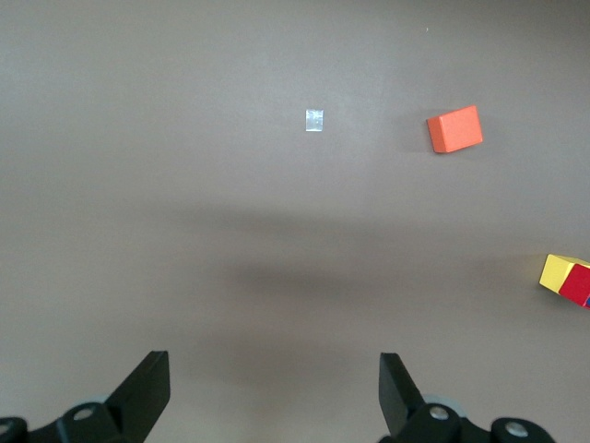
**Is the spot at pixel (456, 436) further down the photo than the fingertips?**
yes

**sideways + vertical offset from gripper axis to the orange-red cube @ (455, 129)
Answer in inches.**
right: 8.6 inches, up: 6.3 inches

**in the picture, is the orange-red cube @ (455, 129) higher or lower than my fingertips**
higher

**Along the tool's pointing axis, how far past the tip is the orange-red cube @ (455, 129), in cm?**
32.0 centimetres

